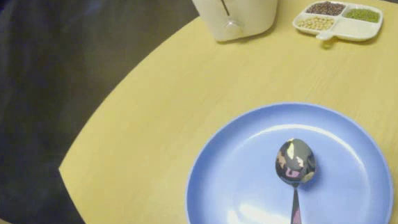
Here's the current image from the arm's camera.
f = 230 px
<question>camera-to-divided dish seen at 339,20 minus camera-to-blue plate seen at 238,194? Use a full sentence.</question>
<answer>Taking the blue plate seen at 238,194 as the reference, the divided dish seen at 339,20 is farther away by 4.1 inches.</answer>
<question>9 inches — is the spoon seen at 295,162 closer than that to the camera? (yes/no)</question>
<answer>Yes</answer>
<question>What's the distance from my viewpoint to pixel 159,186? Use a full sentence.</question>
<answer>The estimated depth of pixel 159,186 from the camera is 12.3 inches.</answer>
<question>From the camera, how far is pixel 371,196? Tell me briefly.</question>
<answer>The camera's distance to pixel 371,196 comes out to 5.9 inches.</answer>
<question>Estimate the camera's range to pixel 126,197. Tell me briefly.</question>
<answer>The camera sees pixel 126,197 at a depth of 13.4 inches.</answer>
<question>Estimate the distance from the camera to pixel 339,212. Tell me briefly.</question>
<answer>The scene depth at pixel 339,212 is 6.4 inches.</answer>
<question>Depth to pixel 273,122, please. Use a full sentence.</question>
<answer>As far as I can tell, pixel 273,122 is 10.2 inches from the camera.</answer>
